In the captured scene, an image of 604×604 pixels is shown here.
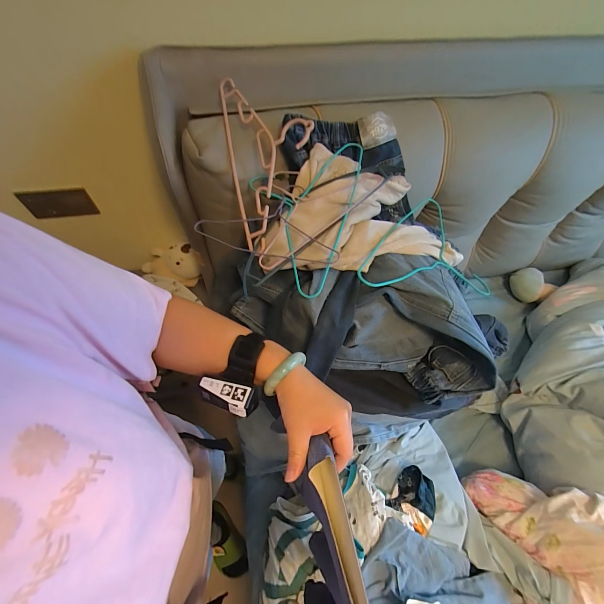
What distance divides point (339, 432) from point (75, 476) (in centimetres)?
22.1

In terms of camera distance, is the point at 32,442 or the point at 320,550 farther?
the point at 320,550

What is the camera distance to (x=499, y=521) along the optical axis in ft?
2.054

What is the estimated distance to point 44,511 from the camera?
0.178 meters

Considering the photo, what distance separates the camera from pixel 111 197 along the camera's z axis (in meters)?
0.821

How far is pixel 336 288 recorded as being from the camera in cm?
49.5

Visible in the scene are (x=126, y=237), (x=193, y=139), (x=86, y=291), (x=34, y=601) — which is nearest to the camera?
(x=34, y=601)

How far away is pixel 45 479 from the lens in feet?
0.586

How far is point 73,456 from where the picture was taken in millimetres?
191

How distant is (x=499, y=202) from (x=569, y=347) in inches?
18.35

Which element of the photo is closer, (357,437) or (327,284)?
(327,284)

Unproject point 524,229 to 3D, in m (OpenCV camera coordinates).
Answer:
(0.726, -0.234, 0.927)

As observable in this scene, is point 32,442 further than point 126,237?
No

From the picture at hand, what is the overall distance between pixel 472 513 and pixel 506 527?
6.6 cm

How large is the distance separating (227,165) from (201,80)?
0.783 ft

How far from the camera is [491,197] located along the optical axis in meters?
0.786

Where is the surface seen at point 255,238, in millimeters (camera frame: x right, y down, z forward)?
(-84, -115, 529)

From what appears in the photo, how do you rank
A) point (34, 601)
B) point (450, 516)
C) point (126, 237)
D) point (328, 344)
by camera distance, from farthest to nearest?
point (126, 237)
point (450, 516)
point (328, 344)
point (34, 601)

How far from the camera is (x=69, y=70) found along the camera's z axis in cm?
56.8

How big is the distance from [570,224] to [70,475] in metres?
1.393

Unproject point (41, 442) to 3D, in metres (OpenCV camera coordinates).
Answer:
(-0.160, 0.087, 0.180)

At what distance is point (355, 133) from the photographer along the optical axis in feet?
1.964

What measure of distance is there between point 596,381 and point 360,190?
0.801 meters
